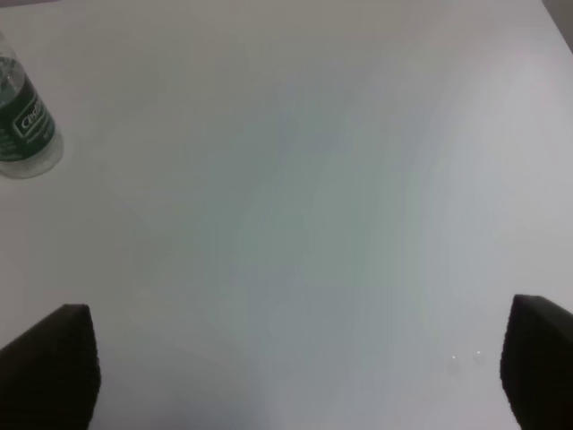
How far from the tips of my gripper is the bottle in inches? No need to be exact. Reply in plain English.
14in in a straight line.

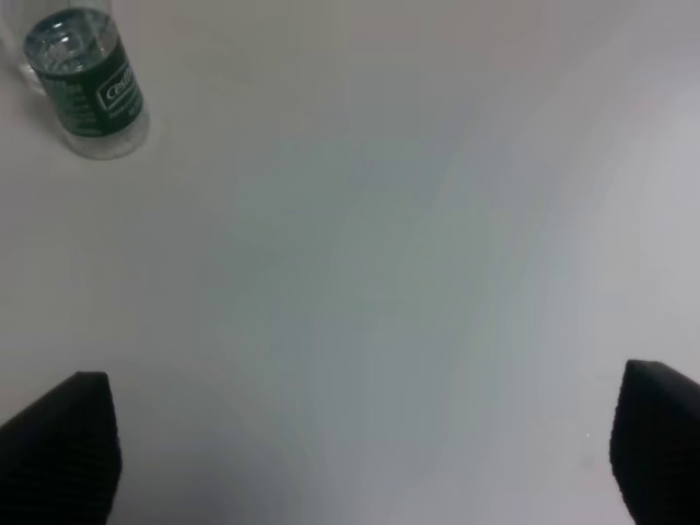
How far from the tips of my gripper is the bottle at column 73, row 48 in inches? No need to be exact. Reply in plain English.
14in in a straight line.

